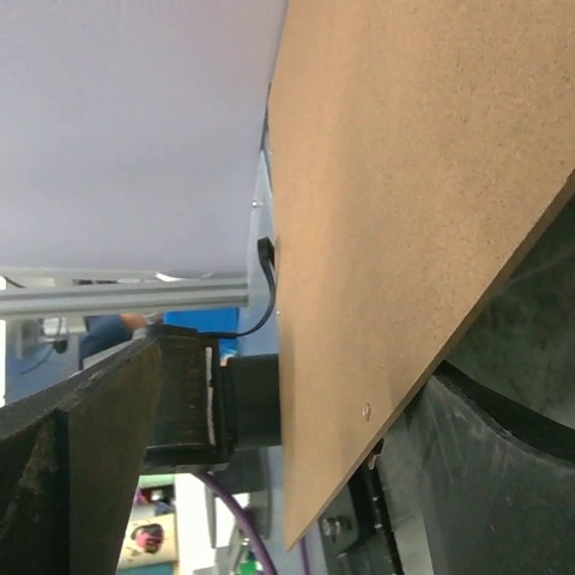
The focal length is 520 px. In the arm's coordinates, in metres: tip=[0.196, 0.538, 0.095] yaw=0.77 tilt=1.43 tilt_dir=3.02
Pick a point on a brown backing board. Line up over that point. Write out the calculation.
Brown backing board: at (455, 104)
Where the gripper would land: (373, 348)
Error right in the image ≈ 0.042 m
Error up in the image ≈ 0.059 m
Image right, in the arm's axes = (cos(yaw), sin(yaw)) = (cos(0.77), sin(0.77)) = (0.718, 0.696)
Image up, in the arm's axes = (-sin(yaw), cos(yaw)) = (-0.696, 0.718)
Move = error right × image right + error up × image up = 0.042 × (0.718, 0.696) + 0.059 × (-0.696, 0.718) = (-0.011, 0.072) m
Target = tip + move = (0.196, 0.538) + (-0.011, 0.072) = (0.185, 0.610) m
Distance to move = √((-0.011)² + 0.072²) = 0.073 m
Lined up to begin with (within 0.02 m)? 0.073 ≥ 0.02, so no
